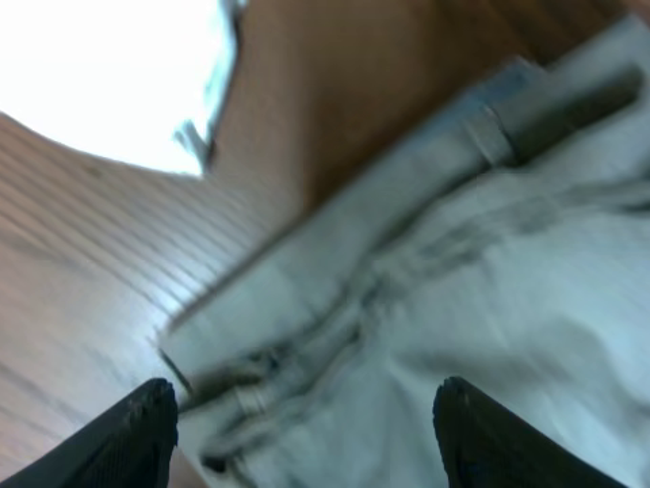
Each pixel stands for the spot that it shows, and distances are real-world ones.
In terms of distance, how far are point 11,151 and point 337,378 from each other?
185 mm

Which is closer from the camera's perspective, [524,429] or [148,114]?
[524,429]

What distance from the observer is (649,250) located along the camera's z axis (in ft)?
0.70

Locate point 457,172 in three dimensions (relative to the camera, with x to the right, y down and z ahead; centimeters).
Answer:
(6.0, -3.3, 20.5)

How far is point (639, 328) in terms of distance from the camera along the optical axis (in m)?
0.22

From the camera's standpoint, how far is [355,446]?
0.23m

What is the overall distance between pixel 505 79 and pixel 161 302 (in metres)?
0.19

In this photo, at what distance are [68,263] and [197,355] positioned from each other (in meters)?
0.07

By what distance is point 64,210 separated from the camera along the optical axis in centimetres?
19.7

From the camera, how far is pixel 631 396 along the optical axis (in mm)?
230

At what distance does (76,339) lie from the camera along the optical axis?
0.682 ft

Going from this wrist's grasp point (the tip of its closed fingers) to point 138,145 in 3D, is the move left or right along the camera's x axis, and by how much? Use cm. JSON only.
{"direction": "left", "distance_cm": 7.0}

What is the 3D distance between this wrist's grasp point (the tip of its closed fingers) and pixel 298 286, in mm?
116

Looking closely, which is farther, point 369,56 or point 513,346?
point 513,346

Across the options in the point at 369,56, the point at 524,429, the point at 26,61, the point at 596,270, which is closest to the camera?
the point at 524,429

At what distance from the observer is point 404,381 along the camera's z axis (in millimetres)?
222

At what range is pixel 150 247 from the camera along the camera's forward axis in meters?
0.20

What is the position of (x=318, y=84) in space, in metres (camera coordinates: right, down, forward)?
(-0.003, -0.070, 0.194)

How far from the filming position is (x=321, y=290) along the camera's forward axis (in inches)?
8.31

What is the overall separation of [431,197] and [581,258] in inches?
3.11

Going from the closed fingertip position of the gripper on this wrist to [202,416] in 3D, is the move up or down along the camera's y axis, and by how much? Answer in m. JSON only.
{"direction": "down", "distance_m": 0.053}

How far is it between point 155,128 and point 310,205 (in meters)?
0.07

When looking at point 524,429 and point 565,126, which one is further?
point 565,126

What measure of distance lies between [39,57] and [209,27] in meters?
0.06

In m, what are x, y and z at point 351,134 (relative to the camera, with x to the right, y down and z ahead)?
(0.012, -0.049, 0.199)

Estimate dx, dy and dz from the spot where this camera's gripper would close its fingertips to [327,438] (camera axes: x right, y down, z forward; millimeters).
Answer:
(6, 66, 130)

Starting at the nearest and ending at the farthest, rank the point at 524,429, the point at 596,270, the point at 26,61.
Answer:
1. the point at 524,429
2. the point at 26,61
3. the point at 596,270
